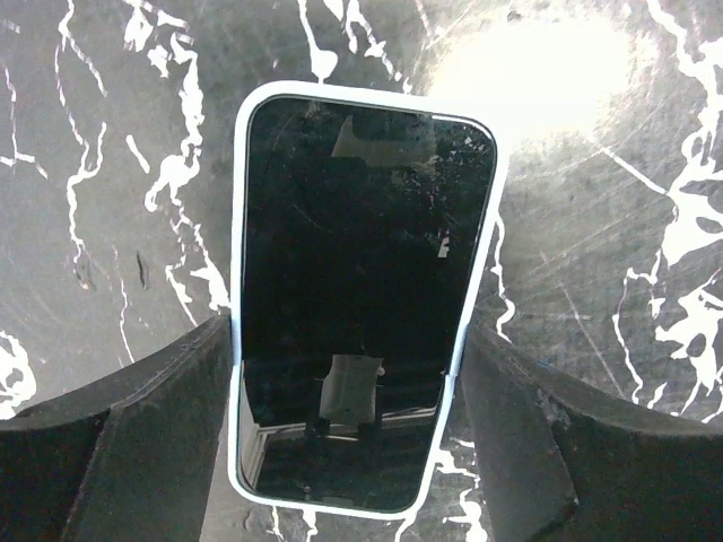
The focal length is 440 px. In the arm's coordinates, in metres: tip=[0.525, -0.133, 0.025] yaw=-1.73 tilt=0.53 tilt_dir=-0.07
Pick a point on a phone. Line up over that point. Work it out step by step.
Phone: pixel (367, 191)
Spot straight below the gripper: (347, 328)
Gap right in the image: about 0.006 m
Gap up in the image: about 0.047 m
Image right, in the arm's axes = (cos(yaw), sin(yaw)) = (cos(-1.73), sin(-1.73)) = (-0.159, -0.987)
Image up, in the arm's axes = (-sin(yaw), cos(yaw)) = (0.987, -0.159)
Move = gap right * image right + gap up * image up = 0.006 * (-0.159, -0.987) + 0.047 * (0.987, -0.159) = (0.045, -0.013) m
New position = tip + move = (0.525, -0.133) + (0.045, -0.013) = (0.570, -0.146) m
Distance to move = sqrt(0.045^2 + (-0.013)^2) = 0.047 m
Lined up before the move (within 0.02 m)? 0.047 >= 0.02, so no
